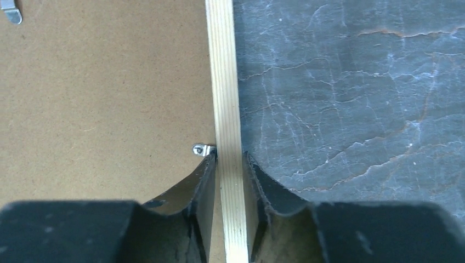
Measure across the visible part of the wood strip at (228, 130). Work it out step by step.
Physical size ≈ 1.6 cm
Endpoints: (215, 132), (240, 130)
Size in the image = √((240 - 215)² + (132 - 130)²) = 25 px
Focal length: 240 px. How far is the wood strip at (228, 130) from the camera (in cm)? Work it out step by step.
Distance from the camera = focal length · physical size / size in the image = 240 · 1.6 / 25 = 15.4 cm
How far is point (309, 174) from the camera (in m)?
0.170
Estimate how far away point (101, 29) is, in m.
0.141
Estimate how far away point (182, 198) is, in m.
0.080
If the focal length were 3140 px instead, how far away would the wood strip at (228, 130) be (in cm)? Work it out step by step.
Distance from the camera = focal length · physical size / size in the image = 3140 · 1.6 / 25 = 201.0 cm
